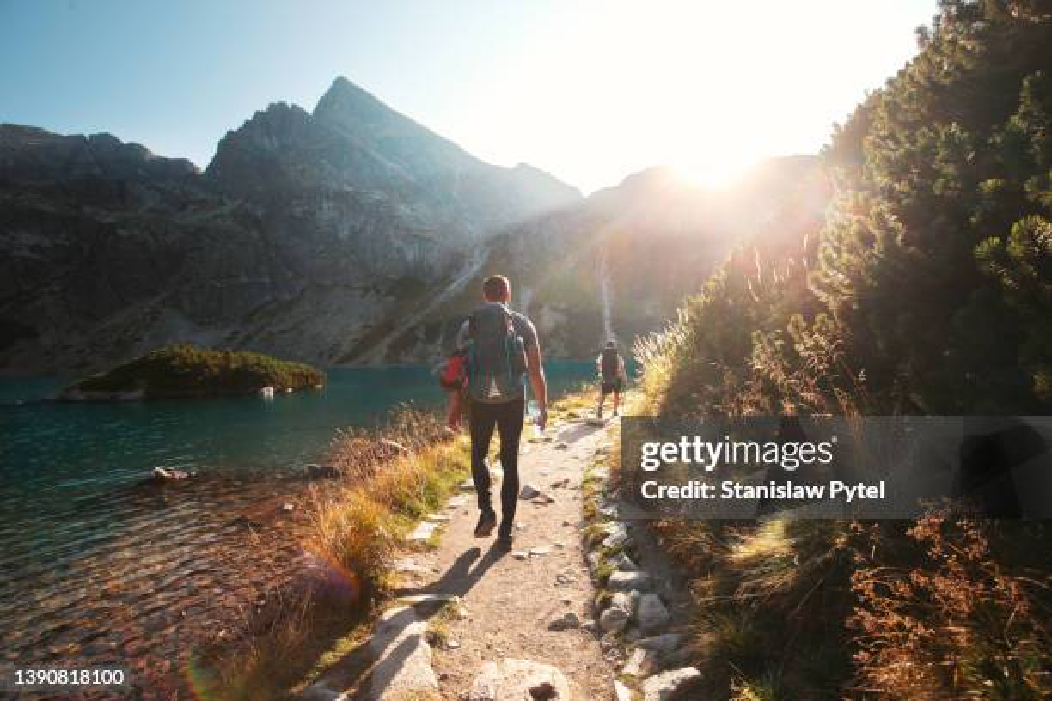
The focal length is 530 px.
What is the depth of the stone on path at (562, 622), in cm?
523.2
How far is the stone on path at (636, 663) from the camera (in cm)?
430.7
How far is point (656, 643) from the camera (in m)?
4.492
